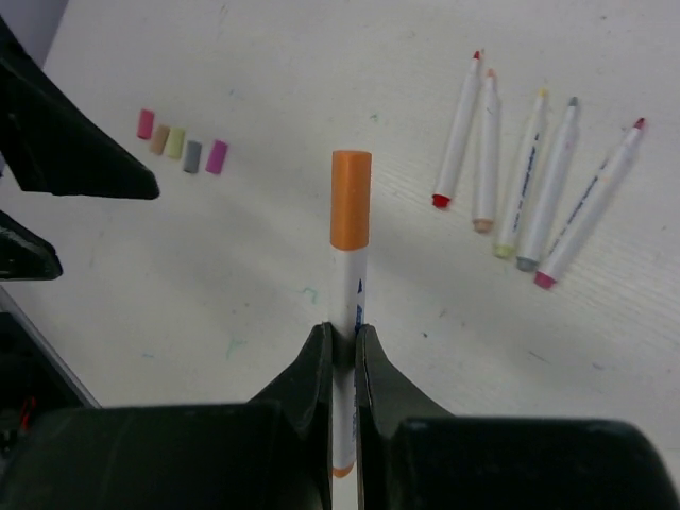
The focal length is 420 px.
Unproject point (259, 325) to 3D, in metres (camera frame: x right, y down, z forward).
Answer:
(-0.075, 0.054, 0.354)

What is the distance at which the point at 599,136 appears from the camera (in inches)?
9.93

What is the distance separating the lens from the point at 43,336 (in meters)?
0.501

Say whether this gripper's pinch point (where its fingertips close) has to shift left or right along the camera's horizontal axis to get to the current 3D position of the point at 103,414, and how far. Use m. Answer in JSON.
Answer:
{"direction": "left", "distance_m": 0.019}

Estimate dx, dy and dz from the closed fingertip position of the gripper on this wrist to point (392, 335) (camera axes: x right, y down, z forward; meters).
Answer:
(0.033, 0.035, 0.151)

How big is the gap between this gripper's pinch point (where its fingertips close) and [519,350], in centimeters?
16.0

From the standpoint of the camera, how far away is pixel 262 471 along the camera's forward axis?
0.034 meters

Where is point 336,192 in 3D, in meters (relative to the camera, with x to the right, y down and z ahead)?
(-0.004, -0.021, 0.127)

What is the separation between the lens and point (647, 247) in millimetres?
236

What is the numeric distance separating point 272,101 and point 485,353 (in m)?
0.276

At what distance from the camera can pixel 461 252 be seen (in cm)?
28.3

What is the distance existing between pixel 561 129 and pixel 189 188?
12.83 inches

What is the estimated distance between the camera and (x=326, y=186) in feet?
1.107

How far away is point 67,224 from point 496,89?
19.52 inches

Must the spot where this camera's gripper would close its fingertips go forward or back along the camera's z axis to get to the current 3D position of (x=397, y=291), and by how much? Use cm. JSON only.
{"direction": "forward", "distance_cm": 15.2}

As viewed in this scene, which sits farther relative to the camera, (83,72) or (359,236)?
(83,72)

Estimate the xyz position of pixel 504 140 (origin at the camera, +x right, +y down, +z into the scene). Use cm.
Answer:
(10.4, -8.1, 27.8)

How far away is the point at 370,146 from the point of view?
323 millimetres

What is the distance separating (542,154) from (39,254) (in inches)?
10.58

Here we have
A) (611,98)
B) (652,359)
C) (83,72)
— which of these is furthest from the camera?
(83,72)

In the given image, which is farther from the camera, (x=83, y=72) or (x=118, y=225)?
(x=83, y=72)

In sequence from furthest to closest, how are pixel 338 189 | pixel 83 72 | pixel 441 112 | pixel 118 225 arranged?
pixel 83 72 → pixel 118 225 → pixel 441 112 → pixel 338 189

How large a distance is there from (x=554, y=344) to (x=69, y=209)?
53.8 cm

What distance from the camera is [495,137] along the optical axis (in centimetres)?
27.6

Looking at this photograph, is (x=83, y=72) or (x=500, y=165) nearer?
(x=500, y=165)

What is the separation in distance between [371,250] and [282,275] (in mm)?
83

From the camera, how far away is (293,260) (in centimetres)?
34.5
